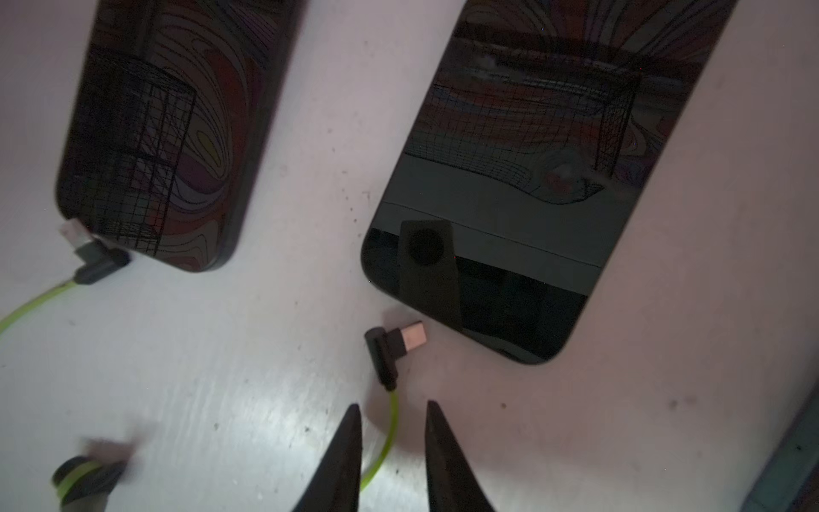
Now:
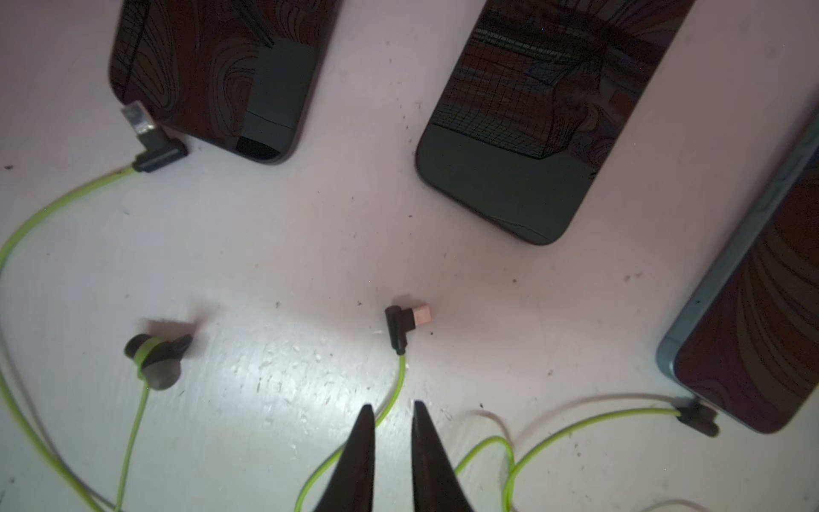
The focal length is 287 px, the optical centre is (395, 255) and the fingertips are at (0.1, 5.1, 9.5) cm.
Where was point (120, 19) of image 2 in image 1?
[67, 143]
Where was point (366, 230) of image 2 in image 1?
[312, 340]
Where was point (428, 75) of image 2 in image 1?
[378, 161]
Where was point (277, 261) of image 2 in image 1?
[215, 376]
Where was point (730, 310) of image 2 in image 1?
out of view
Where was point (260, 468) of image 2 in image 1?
out of view
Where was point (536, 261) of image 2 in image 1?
[532, 379]
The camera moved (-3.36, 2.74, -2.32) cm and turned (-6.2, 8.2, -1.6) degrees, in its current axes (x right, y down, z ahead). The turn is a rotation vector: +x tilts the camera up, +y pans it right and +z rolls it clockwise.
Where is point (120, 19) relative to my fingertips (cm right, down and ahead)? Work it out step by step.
Same point in image 1: (67, 143)
Lens distortion: small
With the camera's turn undone = (67, 143) rotated by (6.2, -8.2, 1.6) degrees = (-69, 63)
Disparity in x = -69 - 120 = -189 px
Pixels from centre = -69 - 395 = -464 px
Depth = (focal length · move right - pixels from centre · move ahead) / disparity = (287 · (-3.36) - (-464) · (-2.32)) / (-189) = (-964.32 - 1076.48) / (-189) = -2040.8 / (-189) = 10.8 cm
Right of the camera ≈ -10.4 cm
Down from the camera ≈ -8.3 cm
From the fingertips = (right, down, depth) - fingertips = (-10.4, -8.3, 10.8) - (0.1, 5.1, 9.5) = (-10.5, -13.4, 1.3) cm
Between the fingers? no
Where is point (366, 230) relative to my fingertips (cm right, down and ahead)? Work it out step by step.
Same point in image 1: (312, 340)
Lens distortion: small
With the camera's turn undone = (312, 340) rotated by (6.2, -8.2, 1.6) degrees = (266, 308)
Disparity in x = 266 - 366 = -100 px
Pixels from centre = 266 - 395 = -129 px
Depth = (focal length · move right - pixels from centre · move ahead) / disparity = (287 · (-3.36) - (-129) · (-2.32)) / (-100) = (-964.32 - 299.28) / (-100) = -1263.6 / (-100) = 12.6 cm
Right of the camera = (x - centre x) · depth / focal length = (366 - 395) · 12.6 / 287 = -1.3 cm
Down from the camera = (y - centre y) · depth / focal length = (230 - 255) · 12.6 / 287 = -1.1 cm
From the fingertips = (right, down, depth) - fingertips = (-1.3, -1.1, 12.6) - (0.1, 5.1, 9.5) = (-1.4, -6.2, 3.1) cm
Between the fingers? no
